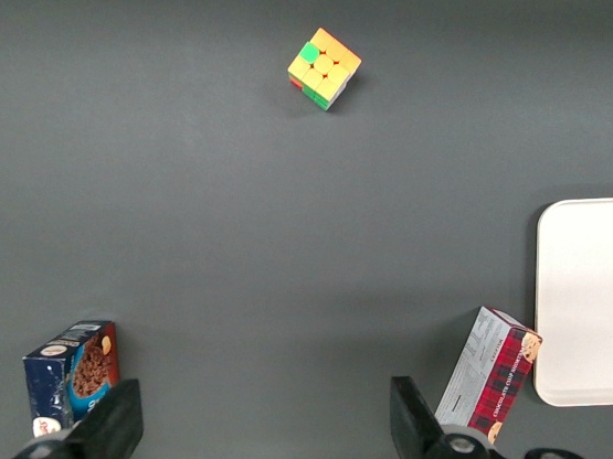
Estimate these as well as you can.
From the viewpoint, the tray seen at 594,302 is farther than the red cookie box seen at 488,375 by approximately 78mm.
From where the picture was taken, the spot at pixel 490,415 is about 469mm away.
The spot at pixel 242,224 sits 532mm from the camera.
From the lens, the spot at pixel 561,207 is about 534mm away.
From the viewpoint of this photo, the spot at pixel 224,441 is 559mm away.
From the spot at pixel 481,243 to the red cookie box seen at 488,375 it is 160mm.
